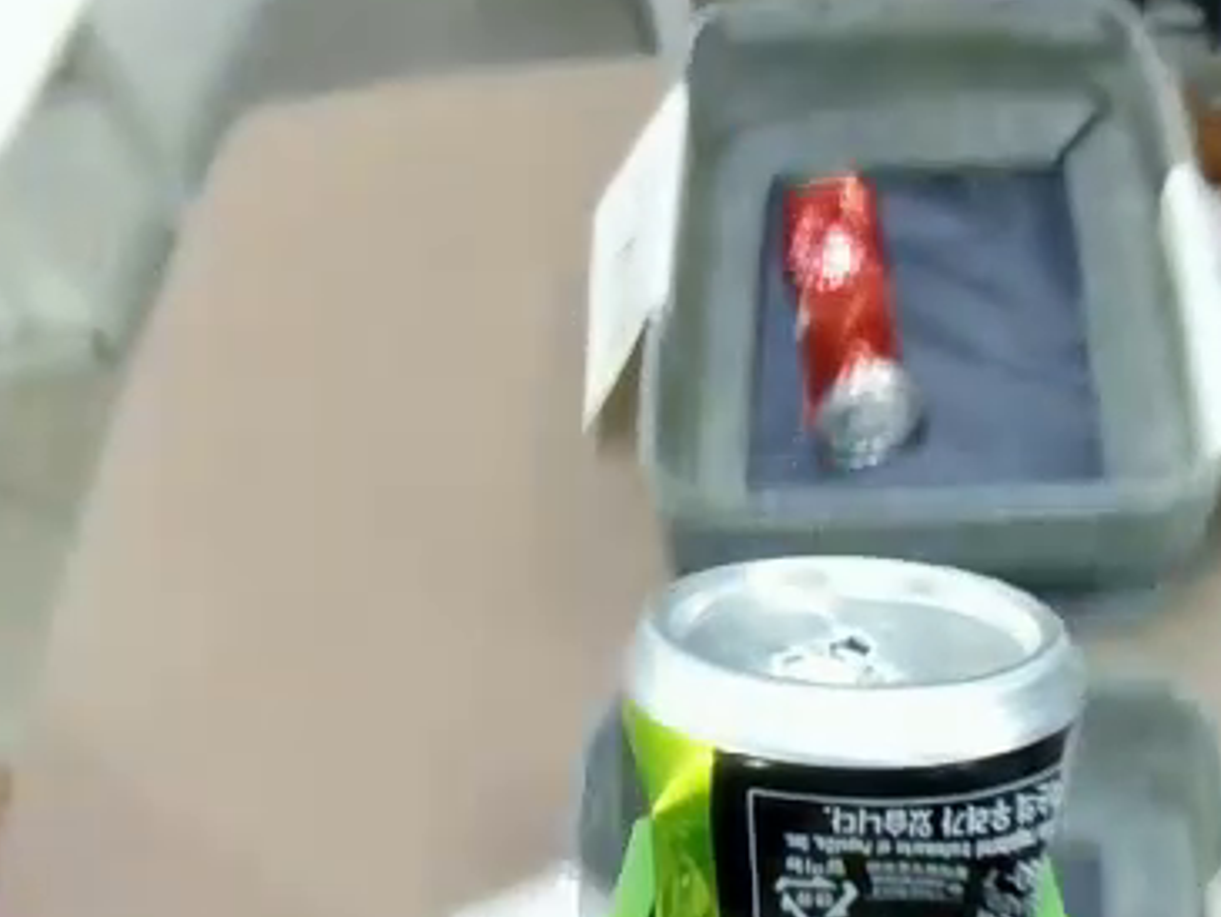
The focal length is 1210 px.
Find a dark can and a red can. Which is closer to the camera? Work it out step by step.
Dark can: pixel (854, 895), depth: about 11.3 cm
Red can: pixel (841, 312), depth: about 52.5 cm
Compare the depths: 11.3 < 52.5
Answer: dark can
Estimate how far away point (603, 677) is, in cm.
51.8
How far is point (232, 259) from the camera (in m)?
0.66
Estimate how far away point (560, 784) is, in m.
0.50
